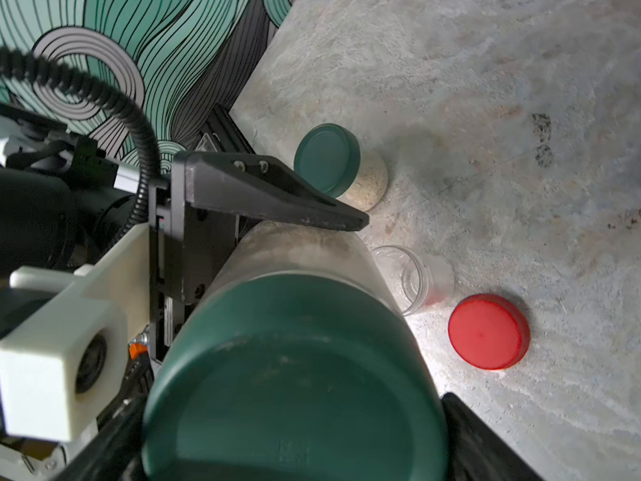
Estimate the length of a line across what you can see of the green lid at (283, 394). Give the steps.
Actual size ≈ 6.3 cm
Edge pixels: (150, 394), (436, 394)
Size in pixels = 436 - 150 = 286 px
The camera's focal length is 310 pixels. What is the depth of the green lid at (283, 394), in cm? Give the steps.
Depth = focal length × actual size / size in pixels = 310 × 6.3 / 286 = 6.8 cm
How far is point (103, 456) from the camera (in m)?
0.065
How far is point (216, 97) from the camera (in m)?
0.689
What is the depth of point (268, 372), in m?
0.066
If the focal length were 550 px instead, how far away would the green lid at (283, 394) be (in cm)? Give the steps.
Depth = focal length × actual size / size in pixels = 550 × 6.3 / 286 = 12.1 cm
